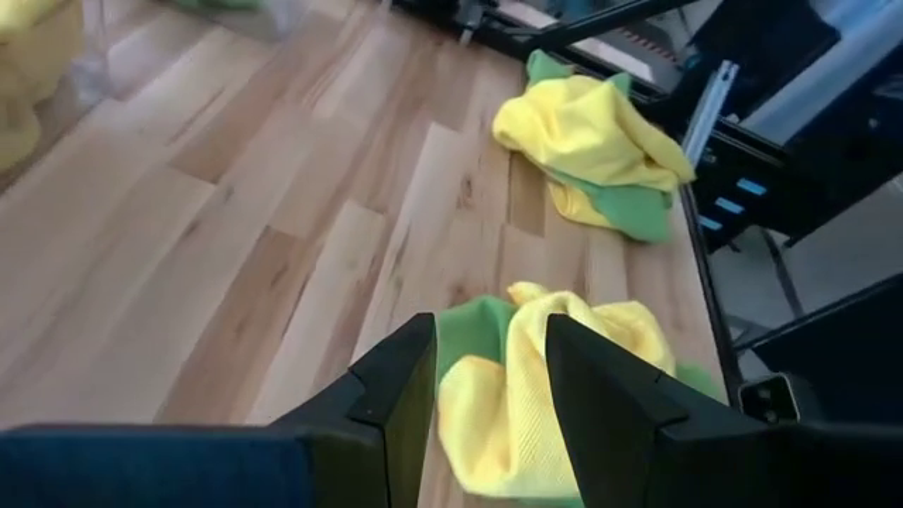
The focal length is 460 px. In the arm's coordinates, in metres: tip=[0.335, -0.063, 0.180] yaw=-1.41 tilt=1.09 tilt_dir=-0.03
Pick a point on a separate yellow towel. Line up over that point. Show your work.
Separate yellow towel: pixel (500, 432)
Spot straight below the gripper: (352, 507)
Offset right in the picture ≈ 0.073 m
Offset up in the picture ≈ 0.038 m
Picture right, in the arm's axes = (cos(yaw), sin(yaw)) = (cos(-1.41), sin(-1.41)) = (0.160, -0.987)
Picture up, in the arm's axes = (-sin(yaw), cos(yaw)) = (0.987, 0.160)
Move = offset right × picture right + offset up × picture up = 0.073 × (0.160, -0.987) + 0.038 × (0.987, 0.160) = (0.049, -0.066) m
Goal = tip + move = (0.335, -0.063) + (0.049, -0.066) = (0.384, -0.129) m
Length of the move = √(0.049² + (-0.066)²) = 0.082 m
Already lined up (within 0.02 m)? 0.082 ≥ 0.02, so no
